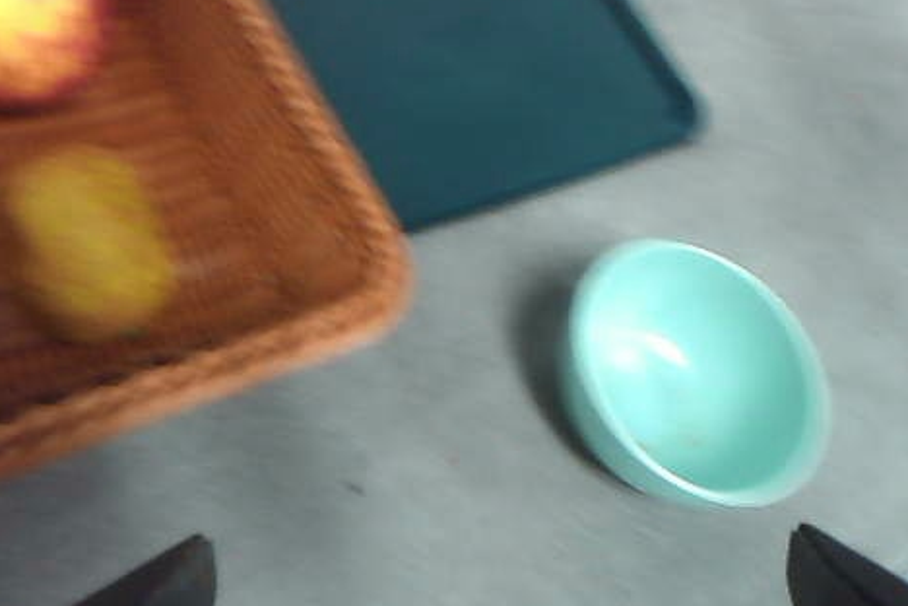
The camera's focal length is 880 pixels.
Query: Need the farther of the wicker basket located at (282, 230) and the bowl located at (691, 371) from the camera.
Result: bowl
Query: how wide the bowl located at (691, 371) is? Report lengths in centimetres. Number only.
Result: 12.6
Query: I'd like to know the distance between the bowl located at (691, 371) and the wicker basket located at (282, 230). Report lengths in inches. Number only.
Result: 8.1
